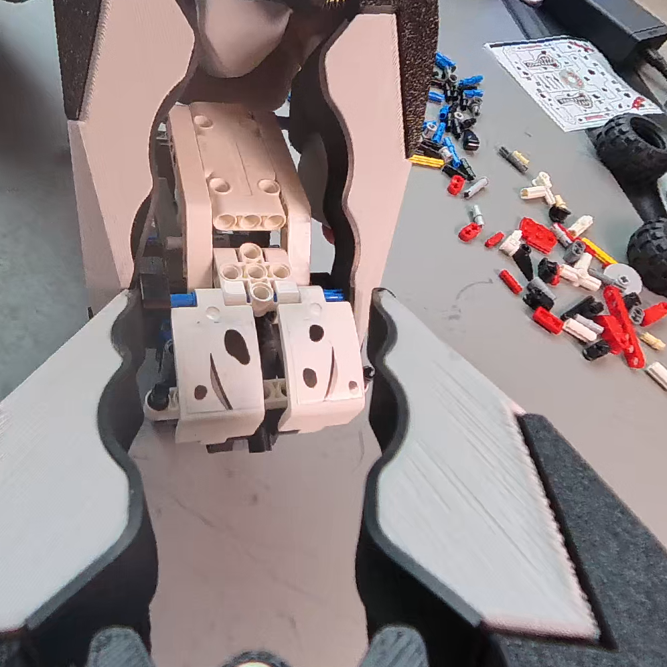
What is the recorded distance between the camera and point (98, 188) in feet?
0.45

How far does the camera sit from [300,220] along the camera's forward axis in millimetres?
174

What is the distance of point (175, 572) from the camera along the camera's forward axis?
7.15 inches

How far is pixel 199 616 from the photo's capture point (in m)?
0.18

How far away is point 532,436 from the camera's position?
9.3cm

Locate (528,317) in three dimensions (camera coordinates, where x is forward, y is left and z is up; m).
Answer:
(0.320, -0.105, 0.008)

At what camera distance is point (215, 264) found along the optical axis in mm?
161

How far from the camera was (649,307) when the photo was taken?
353 mm

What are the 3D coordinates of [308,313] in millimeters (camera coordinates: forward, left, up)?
(164, 9, 5)

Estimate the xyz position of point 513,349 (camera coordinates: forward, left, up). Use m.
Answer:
(0.302, -0.092, -0.009)

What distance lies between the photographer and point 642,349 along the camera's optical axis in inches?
13.37

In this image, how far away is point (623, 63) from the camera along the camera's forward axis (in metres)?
0.55
